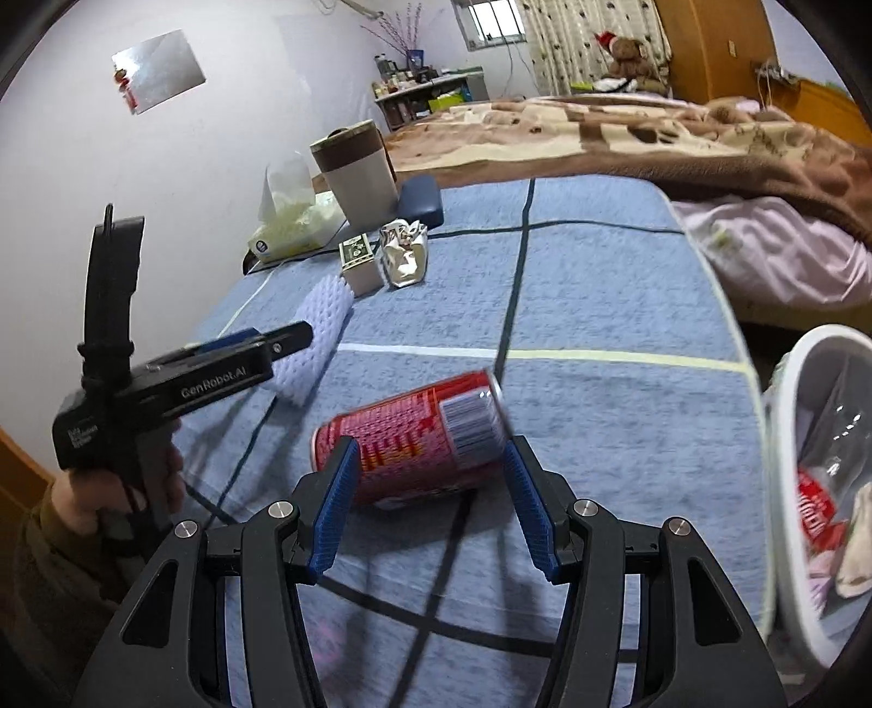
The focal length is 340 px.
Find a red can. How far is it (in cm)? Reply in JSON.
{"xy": [434, 438], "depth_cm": 12.3}
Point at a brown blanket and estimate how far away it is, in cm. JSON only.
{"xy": [522, 144], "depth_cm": 64.3}
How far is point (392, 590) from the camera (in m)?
0.12
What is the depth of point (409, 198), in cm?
36.8
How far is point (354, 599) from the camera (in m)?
0.12
